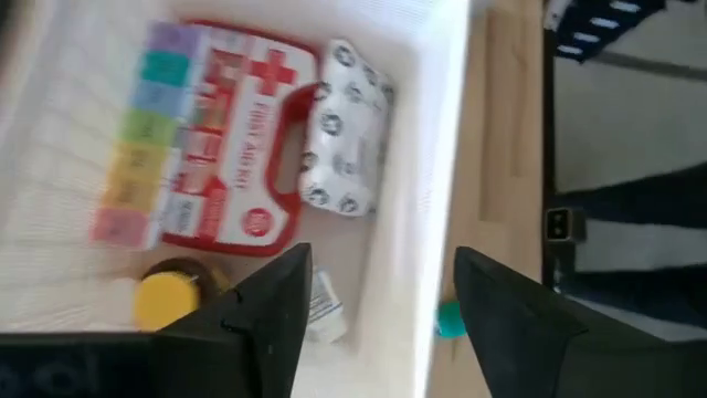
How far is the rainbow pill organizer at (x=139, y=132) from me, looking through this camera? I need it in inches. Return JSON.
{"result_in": 13.2}
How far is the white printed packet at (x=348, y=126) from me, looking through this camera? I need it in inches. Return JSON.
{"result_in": 15.3}
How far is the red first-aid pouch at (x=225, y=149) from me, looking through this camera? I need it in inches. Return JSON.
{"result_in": 14.6}
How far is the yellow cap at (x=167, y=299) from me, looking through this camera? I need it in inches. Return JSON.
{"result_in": 11.5}
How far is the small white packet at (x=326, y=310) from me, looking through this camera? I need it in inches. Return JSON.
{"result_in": 15.7}
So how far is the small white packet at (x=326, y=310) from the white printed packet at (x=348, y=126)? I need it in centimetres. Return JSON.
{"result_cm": 20.4}
